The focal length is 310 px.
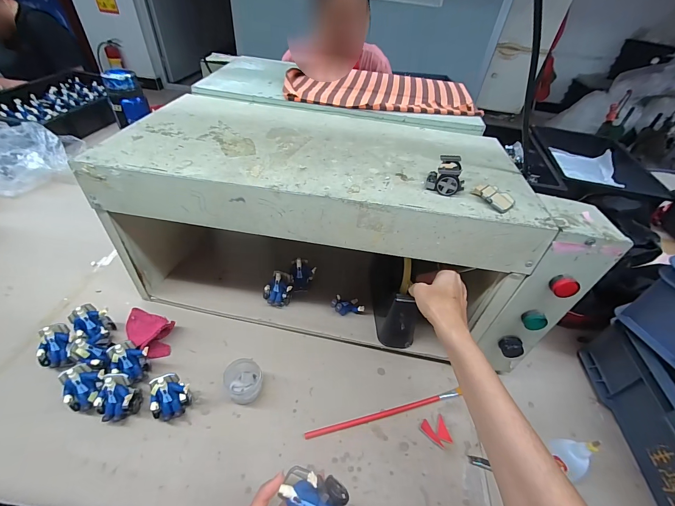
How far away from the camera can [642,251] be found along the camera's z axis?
57.6 centimetres

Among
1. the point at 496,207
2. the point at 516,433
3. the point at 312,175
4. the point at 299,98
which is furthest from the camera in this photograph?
the point at 299,98

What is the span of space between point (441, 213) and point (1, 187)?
1.111m

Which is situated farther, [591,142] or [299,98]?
[591,142]

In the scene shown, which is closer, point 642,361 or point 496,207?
point 496,207

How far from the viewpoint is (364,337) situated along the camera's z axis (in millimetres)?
528

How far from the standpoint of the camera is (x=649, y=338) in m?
0.429

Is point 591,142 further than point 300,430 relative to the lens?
Yes

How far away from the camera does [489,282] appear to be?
1.375ft

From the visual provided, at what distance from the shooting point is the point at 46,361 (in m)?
0.463

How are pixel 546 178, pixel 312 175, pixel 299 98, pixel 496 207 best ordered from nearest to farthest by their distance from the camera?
pixel 496 207 < pixel 312 175 < pixel 299 98 < pixel 546 178

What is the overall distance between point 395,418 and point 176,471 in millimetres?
303

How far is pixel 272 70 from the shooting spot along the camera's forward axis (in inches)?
29.46

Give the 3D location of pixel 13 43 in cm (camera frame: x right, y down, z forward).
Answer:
(-140.7, -91.0, 132.5)

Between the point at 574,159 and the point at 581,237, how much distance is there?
1.197m

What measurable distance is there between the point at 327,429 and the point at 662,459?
1.467 feet

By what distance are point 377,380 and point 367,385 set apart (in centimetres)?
1.9

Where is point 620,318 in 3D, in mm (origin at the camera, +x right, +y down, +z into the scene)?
(428, 100, 461)

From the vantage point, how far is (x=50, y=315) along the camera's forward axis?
540 mm

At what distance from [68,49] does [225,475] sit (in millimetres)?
2057

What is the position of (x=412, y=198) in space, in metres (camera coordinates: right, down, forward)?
(0.089, -0.065, 0.362)

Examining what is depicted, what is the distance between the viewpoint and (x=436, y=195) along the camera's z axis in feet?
1.213

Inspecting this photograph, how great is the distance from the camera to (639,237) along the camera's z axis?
0.641 metres
